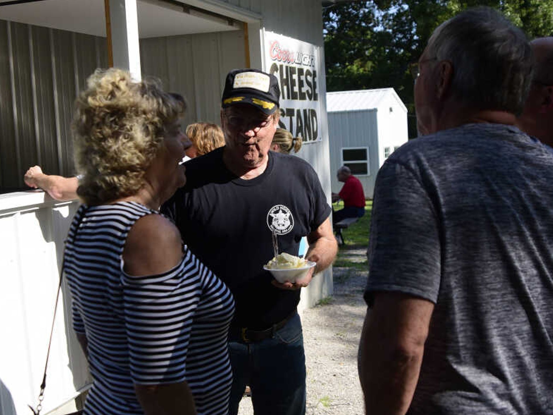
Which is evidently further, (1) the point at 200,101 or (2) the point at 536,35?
(2) the point at 536,35

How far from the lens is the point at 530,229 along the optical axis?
151cm

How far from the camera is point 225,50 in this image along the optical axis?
24.9 feet

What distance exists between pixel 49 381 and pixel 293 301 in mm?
1947

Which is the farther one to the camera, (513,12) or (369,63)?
(369,63)

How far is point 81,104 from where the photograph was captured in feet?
6.05

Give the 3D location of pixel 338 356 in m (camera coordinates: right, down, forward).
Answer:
(0.53, 1.29, 6.26)

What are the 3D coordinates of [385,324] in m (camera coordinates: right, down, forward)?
(0.21, 0.23, 1.42)

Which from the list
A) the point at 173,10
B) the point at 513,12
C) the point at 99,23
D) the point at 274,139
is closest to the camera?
the point at 274,139

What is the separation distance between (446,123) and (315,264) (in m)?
1.49

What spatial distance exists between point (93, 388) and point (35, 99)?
6.39 m

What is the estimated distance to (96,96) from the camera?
181cm

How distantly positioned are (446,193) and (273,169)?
5.66 ft

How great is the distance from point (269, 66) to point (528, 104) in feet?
16.8

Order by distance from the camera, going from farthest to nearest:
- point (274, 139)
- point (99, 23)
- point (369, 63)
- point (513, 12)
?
point (369, 63)
point (513, 12)
point (99, 23)
point (274, 139)

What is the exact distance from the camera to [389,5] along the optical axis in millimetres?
35715

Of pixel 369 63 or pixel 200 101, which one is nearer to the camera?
pixel 200 101

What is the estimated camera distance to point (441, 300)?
57.3 inches

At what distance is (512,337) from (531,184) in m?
0.32

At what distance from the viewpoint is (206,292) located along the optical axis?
5.87ft

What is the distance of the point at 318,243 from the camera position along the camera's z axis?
326cm

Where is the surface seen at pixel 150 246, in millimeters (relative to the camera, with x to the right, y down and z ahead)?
(-292, 89, 1645)

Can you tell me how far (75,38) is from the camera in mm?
8232
